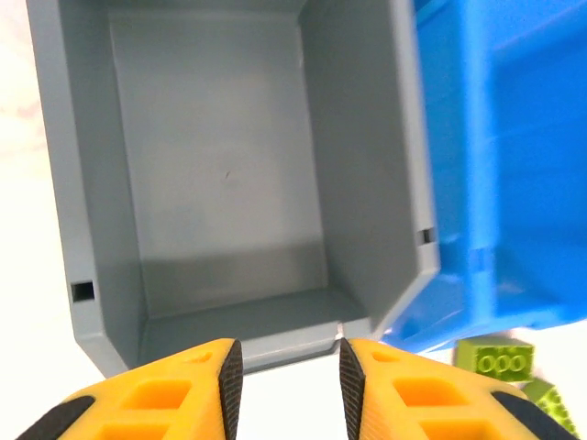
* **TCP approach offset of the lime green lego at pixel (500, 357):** 14.6 cm
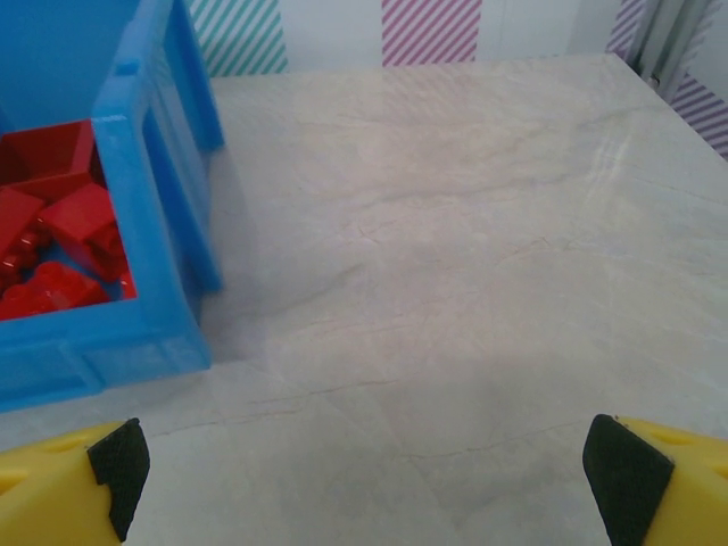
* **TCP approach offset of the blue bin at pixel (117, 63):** 9.9 cm
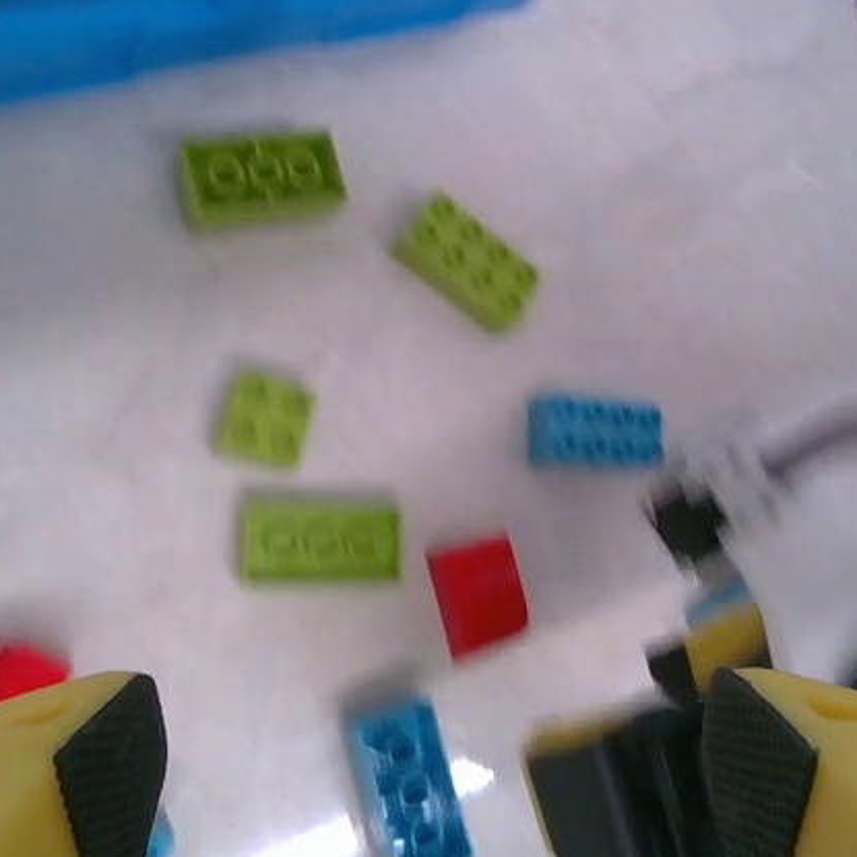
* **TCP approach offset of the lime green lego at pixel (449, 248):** 28.0 cm
